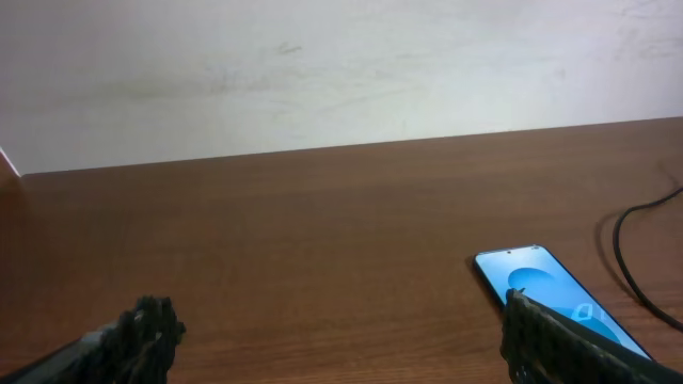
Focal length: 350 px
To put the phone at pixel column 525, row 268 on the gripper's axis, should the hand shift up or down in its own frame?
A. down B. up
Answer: A. down
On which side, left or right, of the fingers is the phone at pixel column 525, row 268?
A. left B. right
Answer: B. right
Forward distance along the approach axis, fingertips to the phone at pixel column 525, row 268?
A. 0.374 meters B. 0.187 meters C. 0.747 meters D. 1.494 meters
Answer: B. 0.187 meters
